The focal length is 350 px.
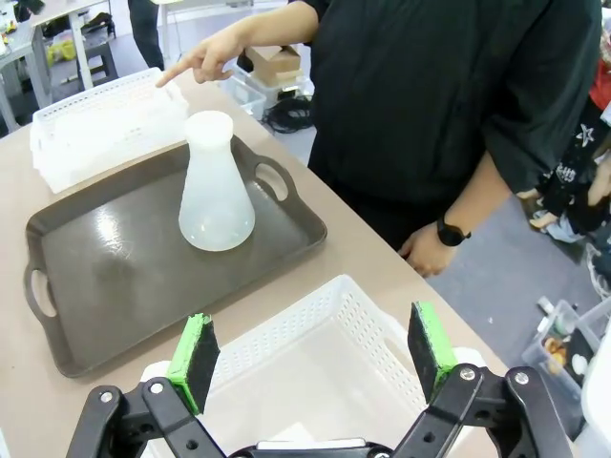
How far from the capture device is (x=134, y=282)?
0.408 meters

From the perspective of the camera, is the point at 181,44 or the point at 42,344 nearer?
the point at 42,344

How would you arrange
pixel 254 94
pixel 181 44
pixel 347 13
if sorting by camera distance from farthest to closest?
pixel 181 44
pixel 254 94
pixel 347 13

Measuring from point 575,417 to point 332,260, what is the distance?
151.7 centimetres

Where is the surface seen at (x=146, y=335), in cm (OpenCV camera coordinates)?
(-17.9, 11.0, 35.0)

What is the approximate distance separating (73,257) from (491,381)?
0.508 metres

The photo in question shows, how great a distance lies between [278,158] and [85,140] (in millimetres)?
330

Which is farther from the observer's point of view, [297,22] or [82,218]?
[297,22]

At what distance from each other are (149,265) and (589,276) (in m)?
2.178

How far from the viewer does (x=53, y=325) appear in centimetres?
34.2

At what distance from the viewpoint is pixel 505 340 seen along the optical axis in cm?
128.4

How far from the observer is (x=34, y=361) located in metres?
0.321

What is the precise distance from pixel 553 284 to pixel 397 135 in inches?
61.66

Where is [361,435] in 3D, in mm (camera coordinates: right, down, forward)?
(59, 215, 330)

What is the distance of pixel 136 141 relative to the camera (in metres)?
0.525

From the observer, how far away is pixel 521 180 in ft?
1.405

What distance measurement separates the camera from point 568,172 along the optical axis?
144.4 centimetres

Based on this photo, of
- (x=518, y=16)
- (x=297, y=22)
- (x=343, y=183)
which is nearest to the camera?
(x=518, y=16)

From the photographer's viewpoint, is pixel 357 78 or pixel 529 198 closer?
pixel 357 78

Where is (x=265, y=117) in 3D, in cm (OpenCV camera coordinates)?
(-27.5, -80.2, 224.1)

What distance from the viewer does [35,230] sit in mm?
418

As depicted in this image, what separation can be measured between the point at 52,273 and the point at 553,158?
72.6 cm

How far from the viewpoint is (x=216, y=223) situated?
16.48 inches
